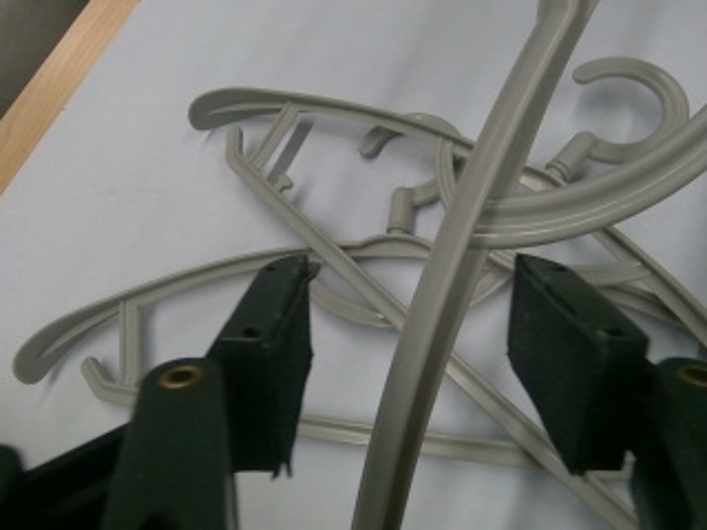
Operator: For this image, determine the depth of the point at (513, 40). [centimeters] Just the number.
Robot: 29.5
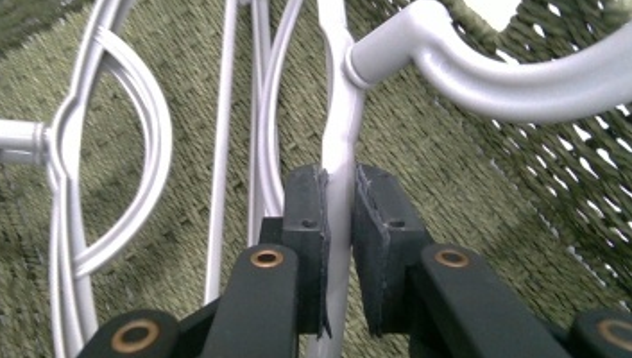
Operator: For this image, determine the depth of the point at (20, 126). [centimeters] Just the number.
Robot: 15.9
